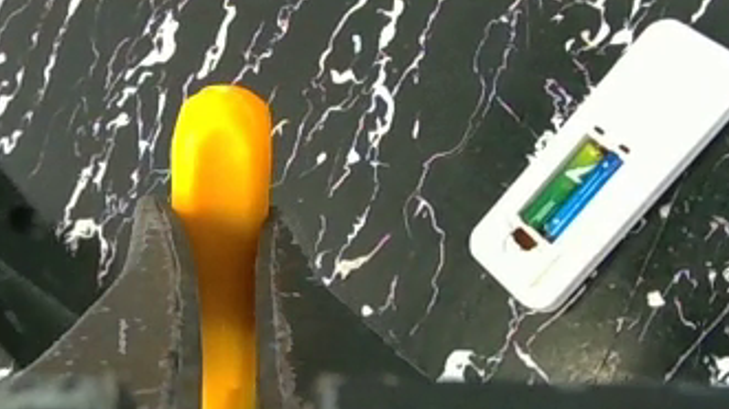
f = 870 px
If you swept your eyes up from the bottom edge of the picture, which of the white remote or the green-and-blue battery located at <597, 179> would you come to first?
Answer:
The green-and-blue battery.
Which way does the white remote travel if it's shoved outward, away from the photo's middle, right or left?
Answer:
Right.
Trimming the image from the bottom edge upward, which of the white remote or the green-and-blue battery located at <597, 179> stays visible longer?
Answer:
The white remote.
